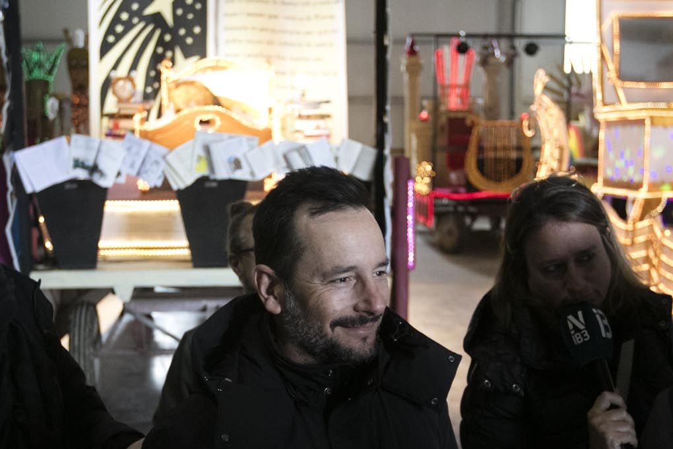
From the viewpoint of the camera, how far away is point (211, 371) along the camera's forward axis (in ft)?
4.66

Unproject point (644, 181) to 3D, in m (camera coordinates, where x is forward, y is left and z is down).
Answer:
(6.83, -2.30, -0.31)

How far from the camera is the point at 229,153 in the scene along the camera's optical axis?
14.6ft

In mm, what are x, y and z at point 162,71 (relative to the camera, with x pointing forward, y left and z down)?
(5563, 1052, -915)

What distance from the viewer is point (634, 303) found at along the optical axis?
6.85 feet

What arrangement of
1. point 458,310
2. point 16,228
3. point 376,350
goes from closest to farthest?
1. point 376,350
2. point 16,228
3. point 458,310

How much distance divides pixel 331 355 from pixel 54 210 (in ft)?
10.8

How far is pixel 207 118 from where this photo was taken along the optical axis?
536 centimetres

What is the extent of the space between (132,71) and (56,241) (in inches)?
58.9

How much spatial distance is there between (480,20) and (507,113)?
6.39ft

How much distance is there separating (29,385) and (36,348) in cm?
9

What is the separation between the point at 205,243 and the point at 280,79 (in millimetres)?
1569

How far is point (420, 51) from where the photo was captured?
61.9ft

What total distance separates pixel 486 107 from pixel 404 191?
1037 cm

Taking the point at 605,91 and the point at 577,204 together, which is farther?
the point at 605,91

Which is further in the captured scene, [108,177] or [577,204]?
[108,177]

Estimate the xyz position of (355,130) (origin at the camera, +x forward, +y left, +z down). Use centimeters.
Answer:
(1911, -38, -195)

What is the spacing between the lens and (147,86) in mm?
5706

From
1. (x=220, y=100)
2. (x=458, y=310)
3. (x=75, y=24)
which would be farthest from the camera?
(x=75, y=24)

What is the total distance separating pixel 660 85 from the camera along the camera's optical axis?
6.96m

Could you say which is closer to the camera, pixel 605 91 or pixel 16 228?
pixel 16 228

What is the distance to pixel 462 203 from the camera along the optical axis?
12.8 meters

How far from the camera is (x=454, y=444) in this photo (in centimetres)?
150
